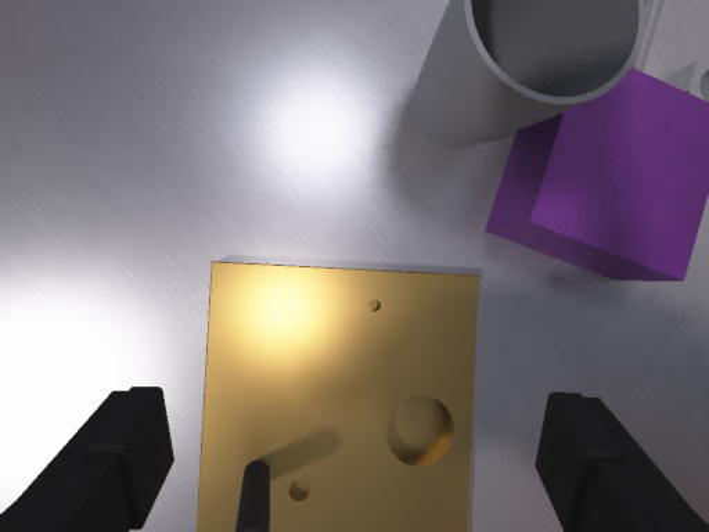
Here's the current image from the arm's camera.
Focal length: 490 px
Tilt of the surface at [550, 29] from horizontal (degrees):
84
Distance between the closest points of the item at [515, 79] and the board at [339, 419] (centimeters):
5.3
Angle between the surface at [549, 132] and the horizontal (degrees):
90
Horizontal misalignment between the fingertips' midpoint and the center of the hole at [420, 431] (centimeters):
4.9
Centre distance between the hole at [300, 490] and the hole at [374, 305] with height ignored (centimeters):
7.6
